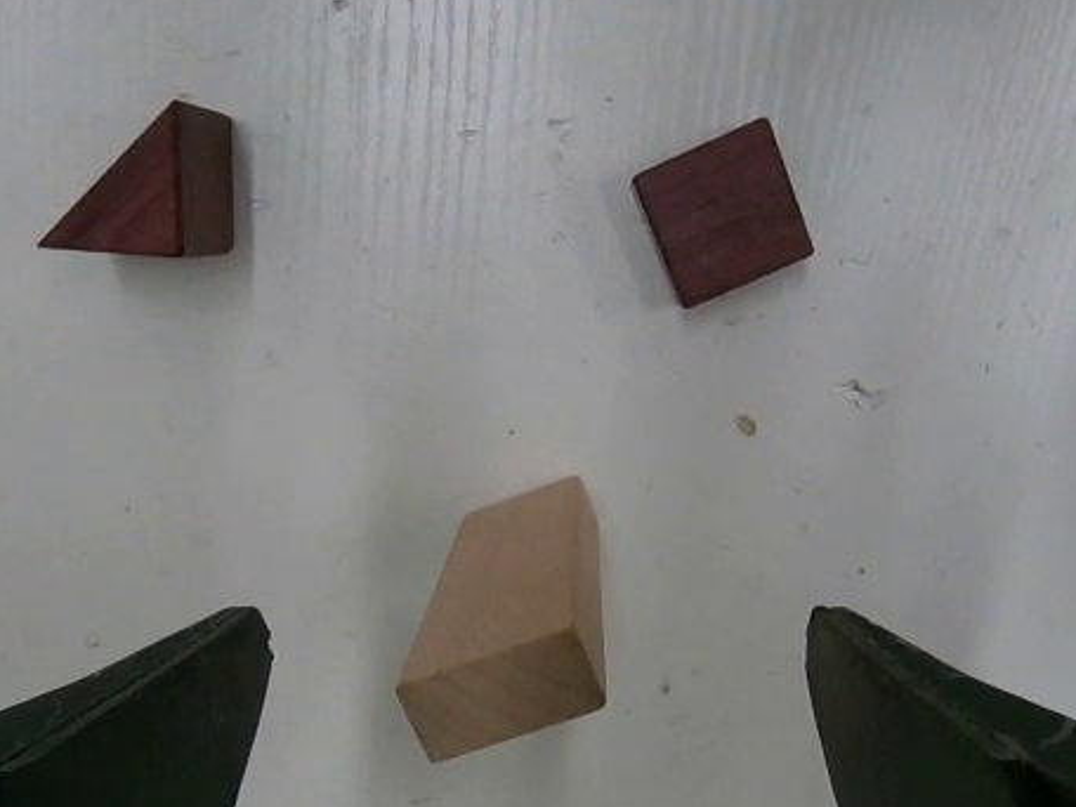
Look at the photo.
[request] If sunlight bounced off a mirror at the slim tan block at (503, 661) and landed on the dark red-brown square block at (718, 206), which way in the frame would the reflected light travel, right or left?
A. right
B. left
[reply] A
[request] If the arm carries something sideways from the dark red-brown square block at (718, 206) to the slim tan block at (503, 661), which direction does it move across the picture, left or right?
A. left
B. right
[reply] A
